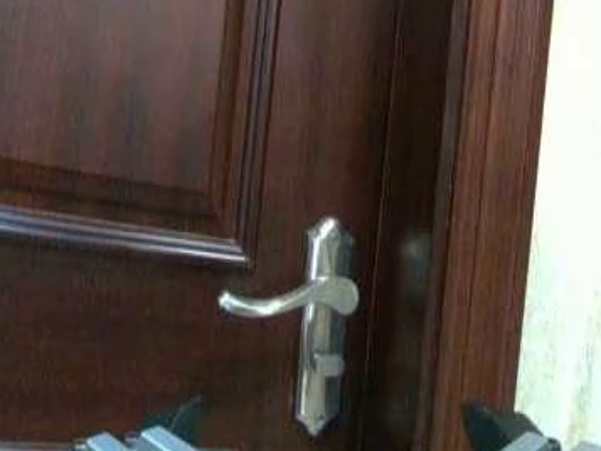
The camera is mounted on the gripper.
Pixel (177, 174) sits 46.6 centimeters from the camera.
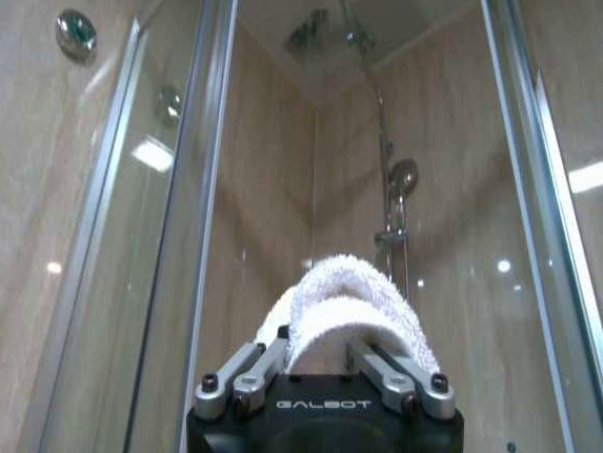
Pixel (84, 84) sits 86.9 centimeters from the camera.
